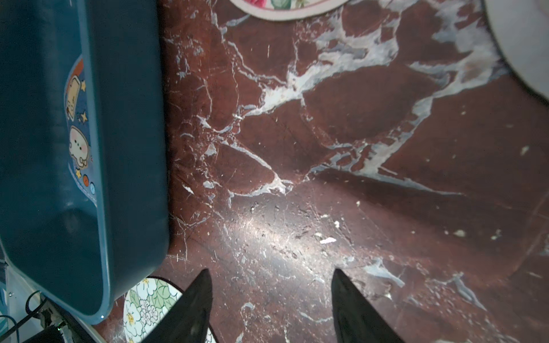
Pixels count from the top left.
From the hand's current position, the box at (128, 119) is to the left.
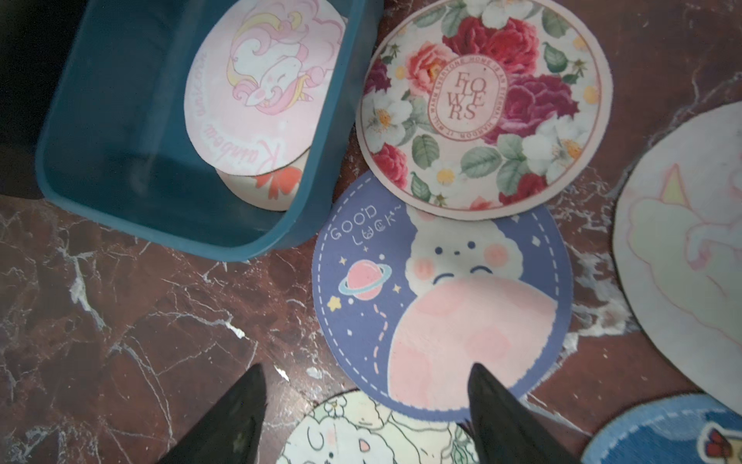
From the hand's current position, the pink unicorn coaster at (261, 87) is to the left.
